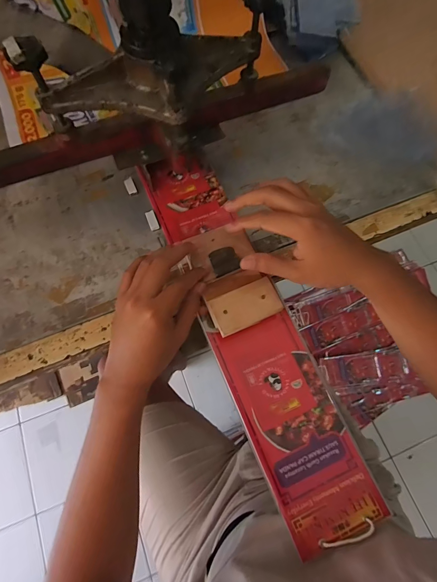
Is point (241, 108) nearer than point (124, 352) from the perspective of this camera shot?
No

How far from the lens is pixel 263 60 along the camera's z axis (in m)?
0.645

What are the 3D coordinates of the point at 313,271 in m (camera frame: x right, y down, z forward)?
(0.100, -0.021, 0.341)

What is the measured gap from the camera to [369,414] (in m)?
1.236

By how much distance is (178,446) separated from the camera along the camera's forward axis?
1.869ft

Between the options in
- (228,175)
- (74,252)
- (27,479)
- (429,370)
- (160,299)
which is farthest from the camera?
(27,479)

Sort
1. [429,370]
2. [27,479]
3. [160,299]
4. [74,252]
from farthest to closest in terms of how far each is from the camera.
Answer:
[27,479]
[74,252]
[429,370]
[160,299]

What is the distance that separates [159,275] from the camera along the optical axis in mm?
341

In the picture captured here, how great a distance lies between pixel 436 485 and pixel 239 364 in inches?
48.04

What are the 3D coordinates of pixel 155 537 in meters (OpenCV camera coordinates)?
(-0.105, 0.410, 0.537)

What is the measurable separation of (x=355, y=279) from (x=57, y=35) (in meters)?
0.440

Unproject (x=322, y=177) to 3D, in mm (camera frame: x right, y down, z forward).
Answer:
(157, -172, 490)

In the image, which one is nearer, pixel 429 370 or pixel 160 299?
pixel 160 299

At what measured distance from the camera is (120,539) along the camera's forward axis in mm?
351

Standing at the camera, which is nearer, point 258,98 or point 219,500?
point 258,98

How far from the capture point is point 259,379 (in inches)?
15.17

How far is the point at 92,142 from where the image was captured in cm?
40.6

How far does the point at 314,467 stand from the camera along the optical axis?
1.168 feet

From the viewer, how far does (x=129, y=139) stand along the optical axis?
427 mm

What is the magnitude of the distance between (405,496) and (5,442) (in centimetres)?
145.4

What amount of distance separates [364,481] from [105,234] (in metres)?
0.437

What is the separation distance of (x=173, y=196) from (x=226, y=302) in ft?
0.630

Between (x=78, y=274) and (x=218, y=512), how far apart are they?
1.347ft
